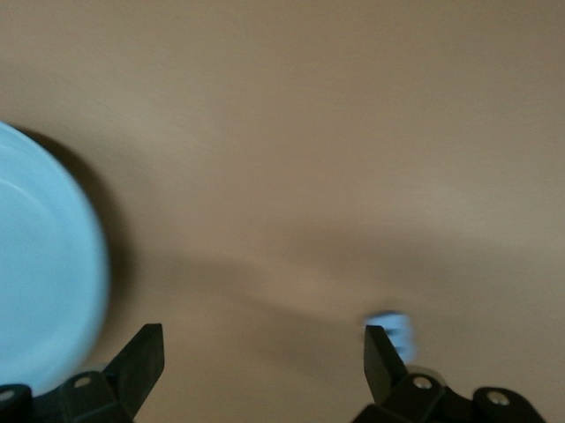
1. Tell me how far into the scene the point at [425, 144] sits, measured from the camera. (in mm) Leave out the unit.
237
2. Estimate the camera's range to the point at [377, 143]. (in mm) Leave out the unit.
237
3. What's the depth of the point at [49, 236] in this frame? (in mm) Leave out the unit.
231
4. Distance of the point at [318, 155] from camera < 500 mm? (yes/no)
Yes.
